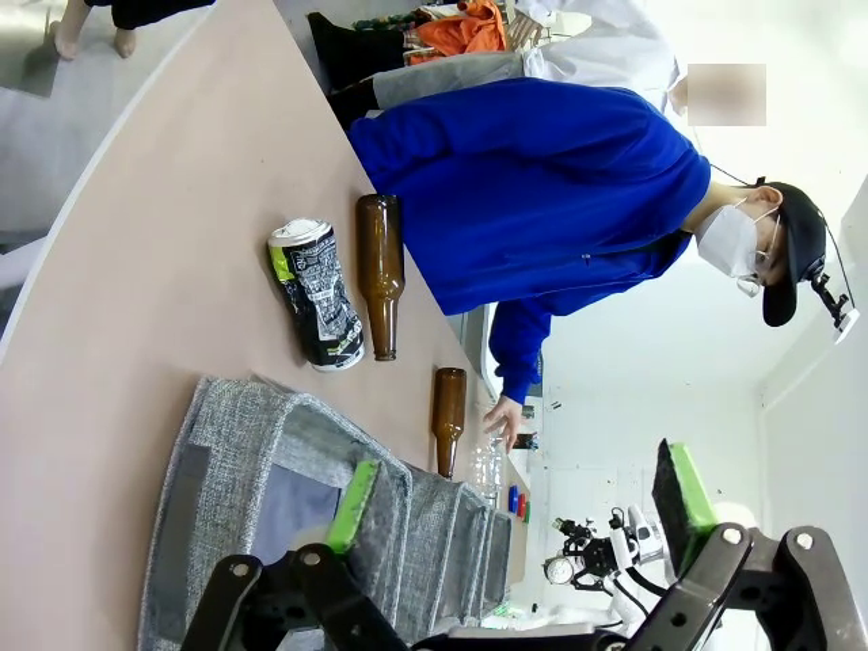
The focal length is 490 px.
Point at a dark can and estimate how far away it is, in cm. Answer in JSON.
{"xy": [303, 247], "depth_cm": 38.2}
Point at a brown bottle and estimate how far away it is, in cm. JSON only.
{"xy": [377, 210], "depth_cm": 53.9}
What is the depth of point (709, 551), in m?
0.081
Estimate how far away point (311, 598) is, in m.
0.083
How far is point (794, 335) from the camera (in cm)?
281.3
